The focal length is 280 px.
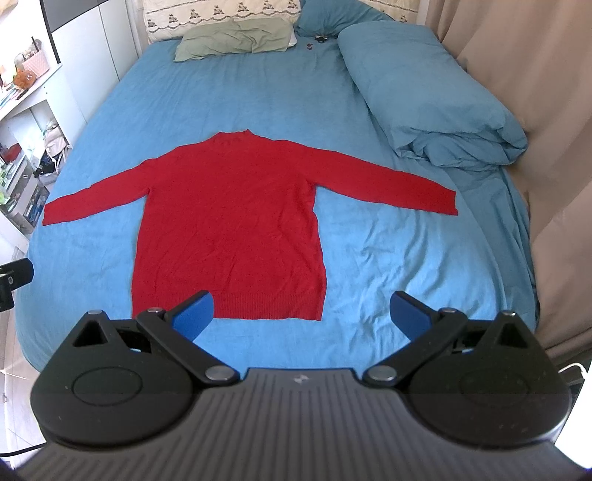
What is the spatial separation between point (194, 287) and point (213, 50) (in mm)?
1361

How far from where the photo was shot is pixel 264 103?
3.334 feet

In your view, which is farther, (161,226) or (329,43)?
(329,43)

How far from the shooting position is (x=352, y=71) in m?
1.055

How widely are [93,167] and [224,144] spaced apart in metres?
0.516

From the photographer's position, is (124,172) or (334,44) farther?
(334,44)

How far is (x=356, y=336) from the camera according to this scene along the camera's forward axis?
0.540 meters

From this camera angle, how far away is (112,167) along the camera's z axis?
78.1 centimetres

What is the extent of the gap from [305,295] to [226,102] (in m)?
0.873

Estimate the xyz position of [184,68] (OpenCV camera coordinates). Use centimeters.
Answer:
(-63.6, -93.9, 119.0)

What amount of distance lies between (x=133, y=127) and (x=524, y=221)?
1475 millimetres

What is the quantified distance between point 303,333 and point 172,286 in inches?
12.12

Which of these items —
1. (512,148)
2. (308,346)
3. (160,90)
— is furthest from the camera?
(160,90)

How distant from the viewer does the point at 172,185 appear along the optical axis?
738 millimetres

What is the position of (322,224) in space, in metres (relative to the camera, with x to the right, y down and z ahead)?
(0.056, -0.042, 0.698)

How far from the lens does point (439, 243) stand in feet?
2.186

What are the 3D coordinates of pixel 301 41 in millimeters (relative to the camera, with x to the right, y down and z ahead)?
(4, -1179, 1321)

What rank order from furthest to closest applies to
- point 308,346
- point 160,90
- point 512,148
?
1. point 160,90
2. point 512,148
3. point 308,346

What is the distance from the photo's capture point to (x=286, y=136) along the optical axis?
892 millimetres

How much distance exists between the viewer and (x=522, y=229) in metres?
0.647

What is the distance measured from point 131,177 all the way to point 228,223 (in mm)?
399

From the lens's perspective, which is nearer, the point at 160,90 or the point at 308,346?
the point at 308,346

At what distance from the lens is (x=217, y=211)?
2.269 feet
